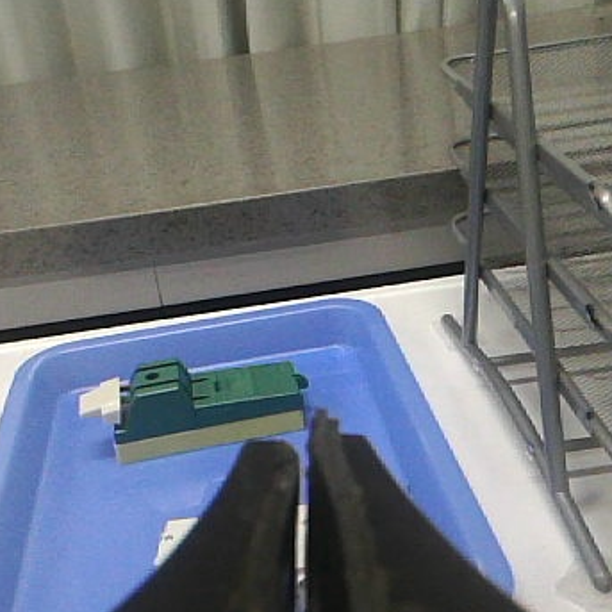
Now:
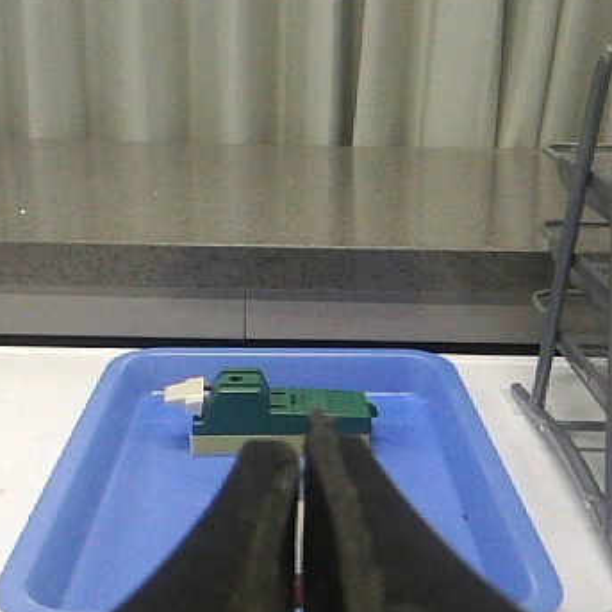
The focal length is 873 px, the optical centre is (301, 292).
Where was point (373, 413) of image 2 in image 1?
[303, 384]
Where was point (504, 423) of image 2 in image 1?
[437, 363]
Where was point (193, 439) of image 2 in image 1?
[118, 449]
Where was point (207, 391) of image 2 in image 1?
[125, 392]
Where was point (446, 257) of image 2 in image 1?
[358, 190]
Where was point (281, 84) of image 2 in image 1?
out of view
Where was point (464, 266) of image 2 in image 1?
[378, 196]
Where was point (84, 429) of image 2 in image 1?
out of view
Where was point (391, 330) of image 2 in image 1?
[314, 272]
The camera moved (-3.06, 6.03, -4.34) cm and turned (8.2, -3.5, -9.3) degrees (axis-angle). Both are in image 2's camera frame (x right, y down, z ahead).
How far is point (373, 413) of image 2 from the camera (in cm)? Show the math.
Match in image 1: (303, 384)
Lens distortion: small
With the camera's turn undone = (303, 384) rotated by (-8.2, 3.5, 9.3) degrees = (331, 516)
Disparity in y = 516 - 413 = 103 px
Pixels from centre = 516 - 292 = 224 px
Depth = (focal length * move down - pixels from centre * move ahead) / disparity = (873 * 6.03 - 224 * (-4.34)) / 103 = (5264.19 - (-972.16)) / 103 = 6236.35 / 103 = 60.5 cm
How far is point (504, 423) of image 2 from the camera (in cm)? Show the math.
Match in image 1: (437, 363)
Lens distortion: small
With the camera's turn undone = (437, 363) rotated by (-8.2, 3.5, 9.3) degrees = (472, 519)
Disparity in y = 519 - 423 = 96 px
Pixels from centre = 519 - 292 = 227 px
Depth = (focal length * move down - pixels from centre * move ahead) / disparity = (873 * 6.03 - 227 * (-4.34)) / 96 = (5264.19 - (-985.18)) / 96 = 6249.37 / 96 = 65.1 cm
